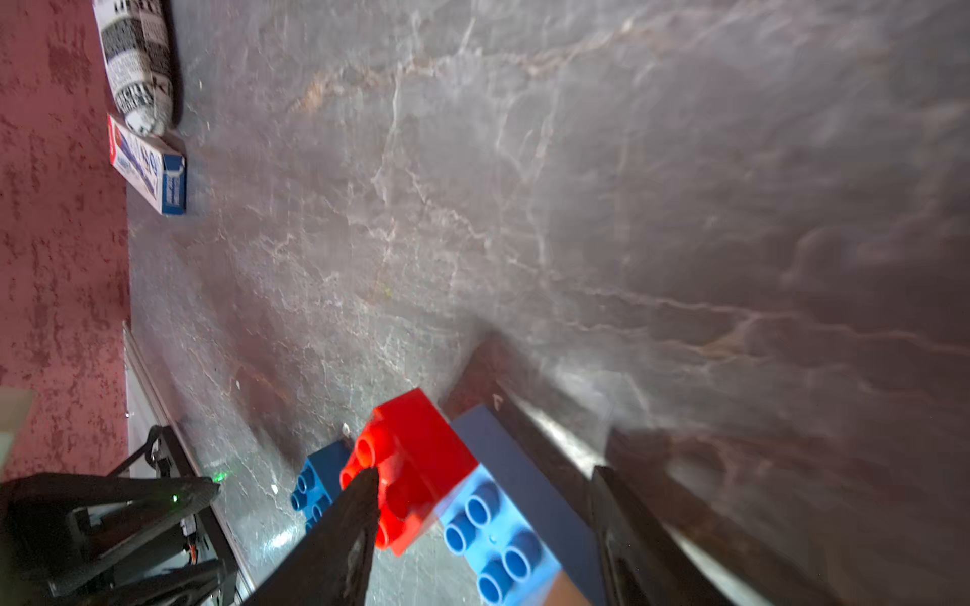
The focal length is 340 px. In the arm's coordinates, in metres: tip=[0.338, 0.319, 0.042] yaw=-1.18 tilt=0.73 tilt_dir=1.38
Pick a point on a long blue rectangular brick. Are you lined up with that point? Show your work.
Long blue rectangular brick: pixel (499, 529)
Spot straight below the gripper: (508, 468)
Gap right in the image ~ 0.000 m
Gap up in the image ~ -0.016 m
Image right, in the arm's axes = (cos(yaw), sin(yaw)) = (cos(-1.18), sin(-1.18)) = (0.381, -0.925)
Image up, in the arm's axes = (-sin(yaw), cos(yaw)) = (0.925, 0.381)
Move = gap right * image right + gap up * image up = 0.000 * (0.381, -0.925) + (-0.016) * (0.925, 0.381) = (-0.015, -0.006) m
Goal = tip + move = (0.338, 0.319) + (-0.015, -0.006) = (0.323, 0.313) m
Length of the move = sqrt((-0.015)**2 + (-0.006)**2) = 0.016 m
Lined up (within 0.02 m)? 0.016 < 0.02, so yes
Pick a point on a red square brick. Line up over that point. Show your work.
Red square brick: pixel (420, 446)
Spot straight below the gripper: (508, 468)
Gap right in the image ~ -0.022 m
Gap up in the image ~ 0.006 m
Image right, in the arm's axes = (cos(yaw), sin(yaw)) = (cos(-1.18), sin(-1.18)) = (0.381, -0.925)
Image up, in the arm's axes = (-sin(yaw), cos(yaw)) = (0.925, 0.381)
Move = gap right * image right + gap up * image up = -0.022 * (0.381, -0.925) + 0.006 * (0.925, 0.381) = (-0.003, 0.023) m
Goal = tip + move = (0.338, 0.319) + (-0.003, 0.023) = (0.335, 0.342) m
Length of the move = sqrt((-0.003)**2 + 0.023**2) = 0.023 m
Already lined up (within 0.02 m)? 0.023 >= 0.02, so no
